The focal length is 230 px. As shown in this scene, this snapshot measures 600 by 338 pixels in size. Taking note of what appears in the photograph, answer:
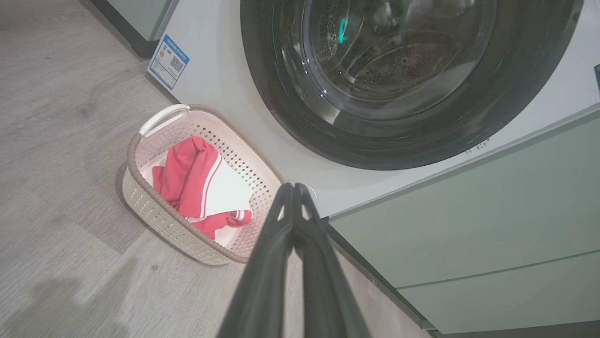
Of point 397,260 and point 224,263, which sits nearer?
point 224,263

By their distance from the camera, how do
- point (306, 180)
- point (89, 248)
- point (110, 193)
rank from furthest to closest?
point (306, 180) > point (110, 193) > point (89, 248)

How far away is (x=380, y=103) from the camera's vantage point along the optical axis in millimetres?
476

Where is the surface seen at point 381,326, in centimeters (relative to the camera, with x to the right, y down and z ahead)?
(31.5, 57.8, 87.1)

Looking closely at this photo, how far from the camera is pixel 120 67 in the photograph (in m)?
0.553

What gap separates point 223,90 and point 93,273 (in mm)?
436

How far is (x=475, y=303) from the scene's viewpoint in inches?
32.30

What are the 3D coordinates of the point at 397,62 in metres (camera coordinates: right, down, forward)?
(0.184, -0.217, 0.427)

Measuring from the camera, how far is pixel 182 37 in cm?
48.7

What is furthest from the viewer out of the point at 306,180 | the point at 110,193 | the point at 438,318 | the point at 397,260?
the point at 438,318

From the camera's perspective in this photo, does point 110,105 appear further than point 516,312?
No

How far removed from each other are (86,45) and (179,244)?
527 millimetres

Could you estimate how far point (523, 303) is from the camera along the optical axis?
0.748 meters

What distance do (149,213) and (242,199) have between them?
182 mm

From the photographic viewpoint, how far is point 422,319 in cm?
106.4

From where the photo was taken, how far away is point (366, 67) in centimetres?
45.3

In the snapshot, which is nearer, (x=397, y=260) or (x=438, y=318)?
(x=397, y=260)

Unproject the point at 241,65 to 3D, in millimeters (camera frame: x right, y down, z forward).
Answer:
(-126, -241, 490)

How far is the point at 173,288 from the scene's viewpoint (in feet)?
1.437

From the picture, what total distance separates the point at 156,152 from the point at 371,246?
673 millimetres

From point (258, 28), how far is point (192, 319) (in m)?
0.563

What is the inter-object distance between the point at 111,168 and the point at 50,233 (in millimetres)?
151

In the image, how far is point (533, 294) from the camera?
2.320 feet
